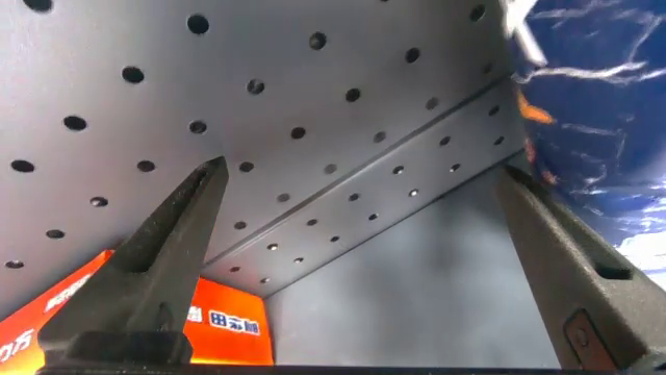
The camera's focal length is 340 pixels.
**Question:** How much farther into the scene does the spot at pixel [260, 172] lie than the spot at pixel [458, 31]? Answer in cm. Use a full sentence.
**Answer:** The depth of the spot at pixel [260, 172] exceeds that of the spot at pixel [458, 31] by 2.1 centimetres.

**Question:** Is the spot at pixel [84, 258] nearer to the point the photo was taken from than the spot at pixel [477, 166]? Write 1 for yes and 0 for no.
**Answer:** 1

**Question:** The spot at pixel [417, 176] — depth? Answer in cm. Use a full sentence.
**Answer:** The distance between the lens and the spot at pixel [417, 176] is 16.8 centimetres.

**Question:** Find the depth of the spot at pixel [209, 302]. Answer in cm. Use a full sentence.
**Answer:** Relative to the camera, the spot at pixel [209, 302] sits at a depth of 16.6 centimetres.

**Question:** Estimate how far from the lens the spot at pixel [466, 168] is. Answer in cm. Use a full sentence.
**Answer:** The spot at pixel [466, 168] has a depth from the camera of 17.5 centimetres.

